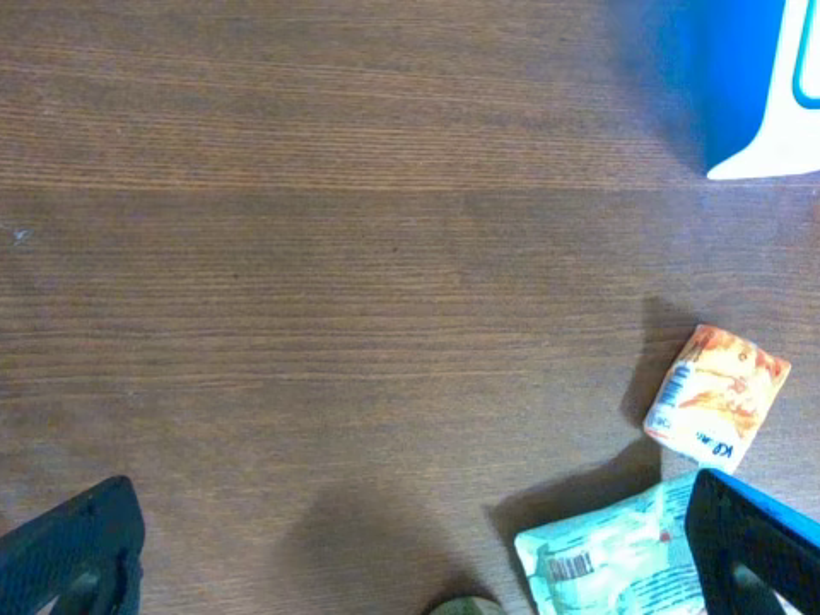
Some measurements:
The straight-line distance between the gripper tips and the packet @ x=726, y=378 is 288 millimeters.
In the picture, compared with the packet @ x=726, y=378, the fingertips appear lower.
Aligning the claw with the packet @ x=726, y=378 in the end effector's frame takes 179 millimeters right and 104 millimeters down.
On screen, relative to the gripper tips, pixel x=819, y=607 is lower.
